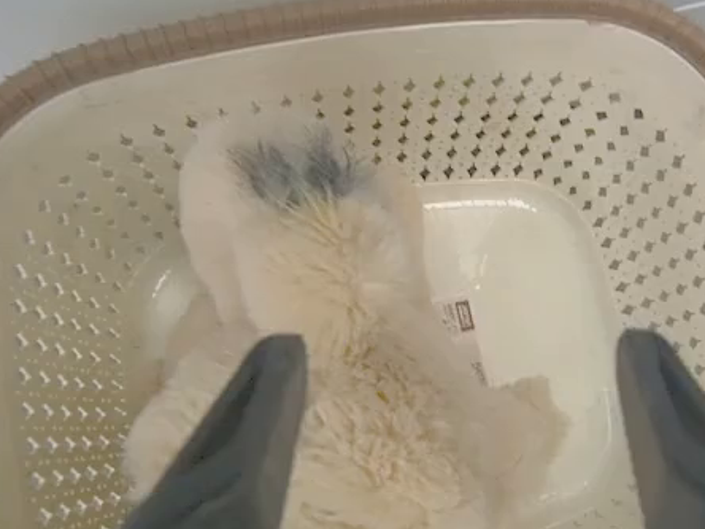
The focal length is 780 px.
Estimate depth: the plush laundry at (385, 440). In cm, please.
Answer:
20.3 cm
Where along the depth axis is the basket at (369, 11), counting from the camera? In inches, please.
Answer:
11.2 in
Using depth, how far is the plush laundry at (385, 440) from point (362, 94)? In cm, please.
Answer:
17.0 cm
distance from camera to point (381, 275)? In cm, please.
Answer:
21.7 cm
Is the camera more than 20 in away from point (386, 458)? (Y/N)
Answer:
N
